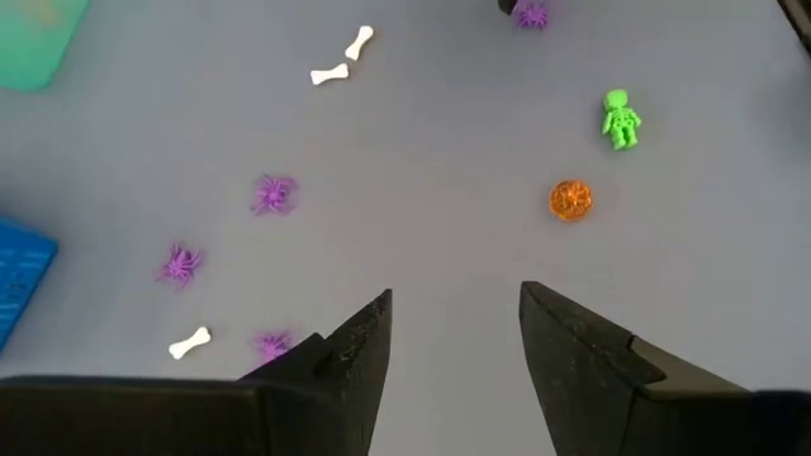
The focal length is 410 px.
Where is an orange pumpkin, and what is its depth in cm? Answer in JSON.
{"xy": [569, 200], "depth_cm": 23.1}
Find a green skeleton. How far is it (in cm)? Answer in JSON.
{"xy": [619, 119], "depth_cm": 23.7}
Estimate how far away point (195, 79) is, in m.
0.29
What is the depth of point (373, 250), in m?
0.25
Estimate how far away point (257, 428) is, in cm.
3.8
